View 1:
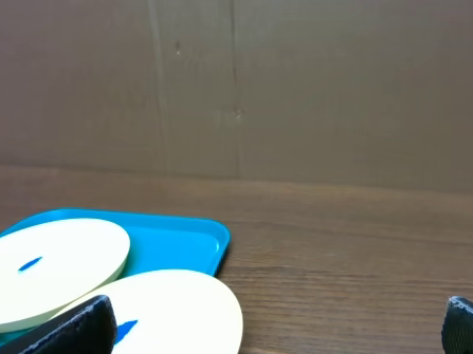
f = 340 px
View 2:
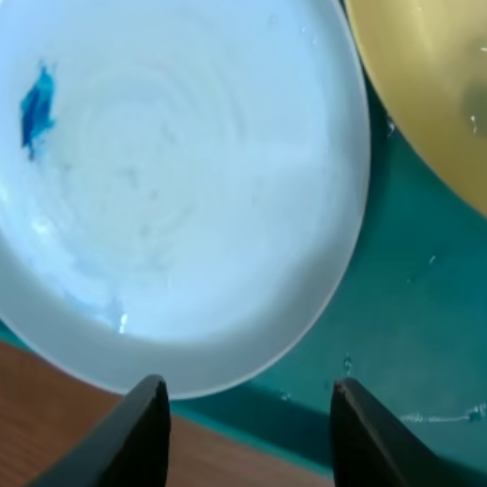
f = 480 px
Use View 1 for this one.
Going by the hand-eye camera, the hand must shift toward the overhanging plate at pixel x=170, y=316 down.
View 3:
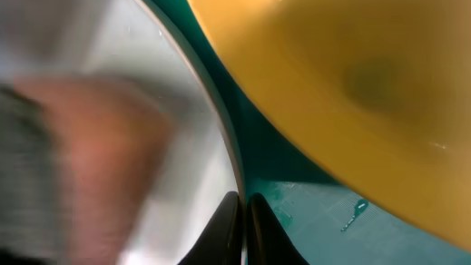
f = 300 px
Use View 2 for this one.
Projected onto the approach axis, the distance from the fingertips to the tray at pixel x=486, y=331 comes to 4.5 centimeters.
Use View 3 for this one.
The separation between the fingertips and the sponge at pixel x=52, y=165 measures 9.5 centimeters.
